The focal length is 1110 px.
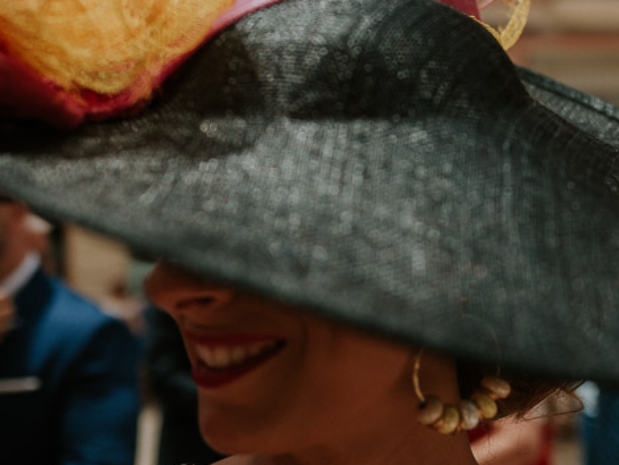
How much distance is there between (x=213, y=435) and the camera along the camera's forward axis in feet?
3.40

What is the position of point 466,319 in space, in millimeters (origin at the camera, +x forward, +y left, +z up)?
(764, -109, -60)

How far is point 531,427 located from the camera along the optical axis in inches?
107

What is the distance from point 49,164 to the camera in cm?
90

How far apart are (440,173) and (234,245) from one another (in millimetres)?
193

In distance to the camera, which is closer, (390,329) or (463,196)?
(390,329)

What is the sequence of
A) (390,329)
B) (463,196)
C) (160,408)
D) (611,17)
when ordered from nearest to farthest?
(390,329), (463,196), (160,408), (611,17)

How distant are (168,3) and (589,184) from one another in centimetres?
40

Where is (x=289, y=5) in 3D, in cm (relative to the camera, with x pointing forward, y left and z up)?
(101, 2, 20)

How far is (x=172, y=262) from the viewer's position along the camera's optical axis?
76cm

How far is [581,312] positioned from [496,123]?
227 millimetres

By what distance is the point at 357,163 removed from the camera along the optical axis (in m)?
0.88

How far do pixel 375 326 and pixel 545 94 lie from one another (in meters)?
0.61

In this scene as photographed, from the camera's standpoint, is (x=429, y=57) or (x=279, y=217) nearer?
(x=279, y=217)

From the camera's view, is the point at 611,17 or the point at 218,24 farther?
the point at 611,17

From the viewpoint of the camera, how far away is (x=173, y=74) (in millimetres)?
998

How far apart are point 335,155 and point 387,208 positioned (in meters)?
0.07

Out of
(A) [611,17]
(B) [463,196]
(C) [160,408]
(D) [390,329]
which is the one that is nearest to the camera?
(D) [390,329]

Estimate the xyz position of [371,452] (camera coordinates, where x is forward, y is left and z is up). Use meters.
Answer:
(1.16, -0.07, -0.23)

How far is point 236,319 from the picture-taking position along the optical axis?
1.02 metres

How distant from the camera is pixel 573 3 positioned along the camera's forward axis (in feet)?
49.6

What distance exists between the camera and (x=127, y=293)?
1383 centimetres

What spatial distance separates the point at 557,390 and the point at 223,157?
548mm
